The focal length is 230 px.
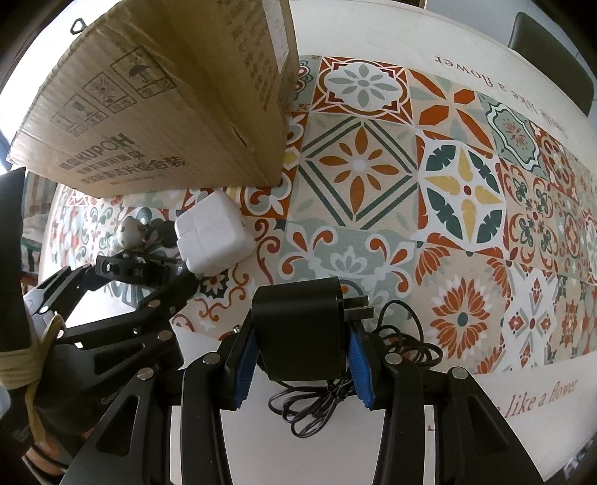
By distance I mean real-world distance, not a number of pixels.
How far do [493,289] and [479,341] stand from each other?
40 millimetres

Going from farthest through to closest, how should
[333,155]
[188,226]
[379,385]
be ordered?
1. [333,155]
2. [188,226]
3. [379,385]

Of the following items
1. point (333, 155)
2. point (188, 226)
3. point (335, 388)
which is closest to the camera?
point (335, 388)

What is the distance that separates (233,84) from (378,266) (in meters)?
0.129

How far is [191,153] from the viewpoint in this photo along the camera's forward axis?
10.5 cm

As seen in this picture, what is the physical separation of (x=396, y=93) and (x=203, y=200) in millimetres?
191

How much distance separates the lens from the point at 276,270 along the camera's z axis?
0.151 meters

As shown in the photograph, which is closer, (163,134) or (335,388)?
(163,134)

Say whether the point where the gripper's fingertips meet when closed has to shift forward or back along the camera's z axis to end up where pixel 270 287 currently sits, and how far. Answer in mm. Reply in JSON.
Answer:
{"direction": "back", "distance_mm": 22}

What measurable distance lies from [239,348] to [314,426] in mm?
106

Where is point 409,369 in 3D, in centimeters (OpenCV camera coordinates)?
(3.6, 3.8, 6.4)

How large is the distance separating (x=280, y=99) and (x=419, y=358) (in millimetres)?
196

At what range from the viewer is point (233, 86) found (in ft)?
0.218

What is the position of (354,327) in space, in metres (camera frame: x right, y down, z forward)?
(0.023, 0.031, 0.097)

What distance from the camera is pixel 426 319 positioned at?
0.439 feet

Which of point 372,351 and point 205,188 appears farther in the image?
point 205,188

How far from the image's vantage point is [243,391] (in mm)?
68

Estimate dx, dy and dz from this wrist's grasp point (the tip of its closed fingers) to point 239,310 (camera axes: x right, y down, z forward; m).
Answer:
(-0.044, 0.000, 0.021)

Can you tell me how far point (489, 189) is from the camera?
0.138m

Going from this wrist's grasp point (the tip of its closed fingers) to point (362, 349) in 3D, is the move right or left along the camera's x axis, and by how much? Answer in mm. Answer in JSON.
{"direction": "right", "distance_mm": 22}

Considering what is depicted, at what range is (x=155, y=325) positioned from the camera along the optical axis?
0.098 m

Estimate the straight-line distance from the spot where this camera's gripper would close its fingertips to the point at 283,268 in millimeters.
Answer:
38

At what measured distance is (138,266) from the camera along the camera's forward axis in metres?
0.128

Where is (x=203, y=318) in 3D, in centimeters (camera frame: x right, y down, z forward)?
(-7.2, 4.5, 15.3)

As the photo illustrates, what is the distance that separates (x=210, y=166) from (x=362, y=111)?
131 mm

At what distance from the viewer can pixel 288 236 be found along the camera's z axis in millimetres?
153

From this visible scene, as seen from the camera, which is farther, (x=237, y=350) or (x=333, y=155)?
(x=333, y=155)
